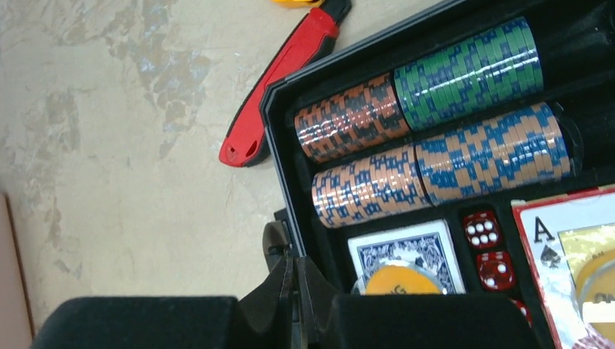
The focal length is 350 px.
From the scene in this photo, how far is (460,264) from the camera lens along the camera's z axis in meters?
0.213

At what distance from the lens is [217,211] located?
0.332m

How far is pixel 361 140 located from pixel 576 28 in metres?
0.126

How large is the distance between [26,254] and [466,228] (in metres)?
0.623

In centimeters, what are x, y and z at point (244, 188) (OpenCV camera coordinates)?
(-5.6, 1.3, 31.4)

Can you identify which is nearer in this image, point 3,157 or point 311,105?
point 311,105

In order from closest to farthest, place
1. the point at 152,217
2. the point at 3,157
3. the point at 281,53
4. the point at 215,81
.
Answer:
the point at 281,53 < the point at 215,81 < the point at 152,217 < the point at 3,157

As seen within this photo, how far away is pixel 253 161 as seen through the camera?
0.942 feet

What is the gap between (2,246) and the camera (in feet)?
1.685

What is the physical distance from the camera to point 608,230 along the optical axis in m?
0.174

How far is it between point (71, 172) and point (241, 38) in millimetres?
312

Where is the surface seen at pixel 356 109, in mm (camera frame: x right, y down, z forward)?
(29, -39, 209)

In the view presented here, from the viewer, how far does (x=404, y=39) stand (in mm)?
200

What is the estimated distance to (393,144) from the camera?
0.222m

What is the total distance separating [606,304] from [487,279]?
0.053m

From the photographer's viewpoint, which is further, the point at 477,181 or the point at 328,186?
the point at 328,186

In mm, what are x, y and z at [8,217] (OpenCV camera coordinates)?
(-466, 67, 530)

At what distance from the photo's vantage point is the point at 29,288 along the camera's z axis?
1.738ft

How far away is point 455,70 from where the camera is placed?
18.3 cm

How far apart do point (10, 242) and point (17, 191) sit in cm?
8.1

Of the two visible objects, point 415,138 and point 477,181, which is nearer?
point 477,181

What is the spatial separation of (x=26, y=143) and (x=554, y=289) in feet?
2.081

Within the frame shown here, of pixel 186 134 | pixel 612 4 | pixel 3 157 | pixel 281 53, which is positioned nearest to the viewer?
pixel 612 4
